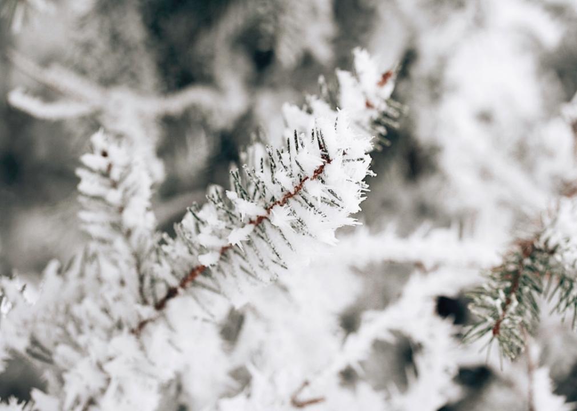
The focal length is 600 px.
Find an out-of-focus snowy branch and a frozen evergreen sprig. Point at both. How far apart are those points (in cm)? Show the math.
Out-of-focus snowy branch: at (120, 95), depth ≈ 42.1 cm
Frozen evergreen sprig: at (266, 214), depth ≈ 17.3 cm
Difference in the image plane ≈ 13.8 cm
Depth difference = 42.1 − 17.3 = 24.8 cm
Distance = √(difference in the image plane² + depth difference²) = √(13.8² + 24.8²) = 28.4 cm
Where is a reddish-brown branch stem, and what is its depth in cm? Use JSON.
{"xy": [225, 248], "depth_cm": 18.7}
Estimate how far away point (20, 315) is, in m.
0.22
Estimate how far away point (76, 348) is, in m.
0.22
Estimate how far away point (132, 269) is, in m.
0.22
